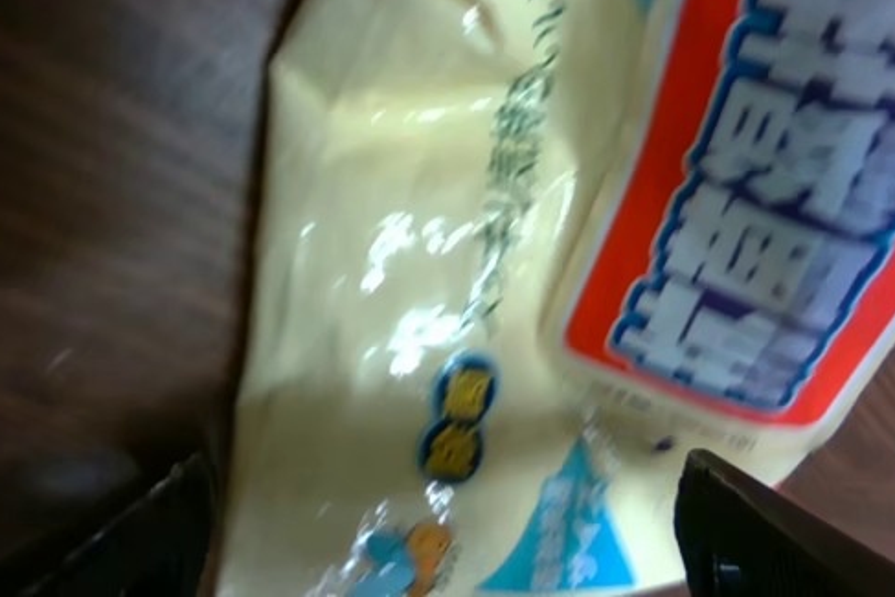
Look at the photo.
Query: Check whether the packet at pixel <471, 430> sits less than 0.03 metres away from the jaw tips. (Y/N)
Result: Y
